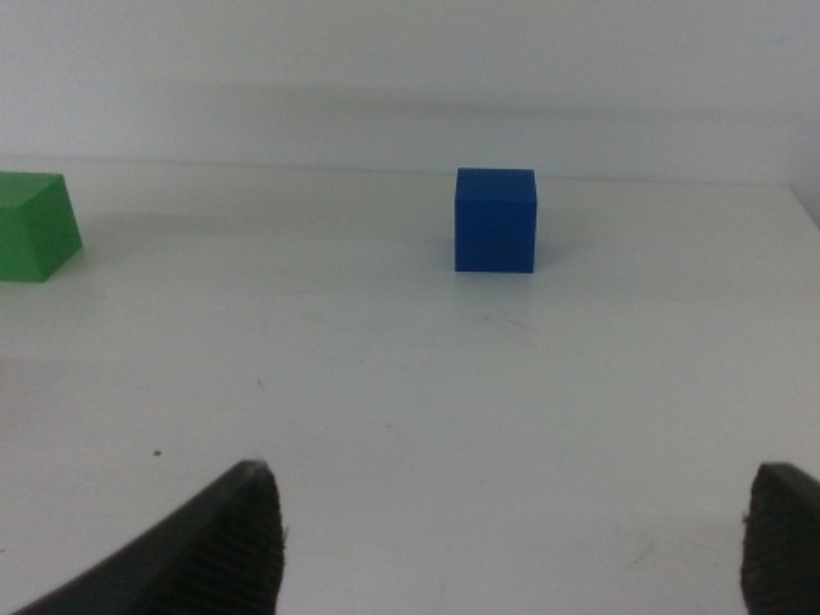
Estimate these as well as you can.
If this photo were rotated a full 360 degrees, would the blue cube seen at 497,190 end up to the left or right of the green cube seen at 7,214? right
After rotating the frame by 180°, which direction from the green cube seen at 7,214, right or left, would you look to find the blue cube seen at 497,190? left
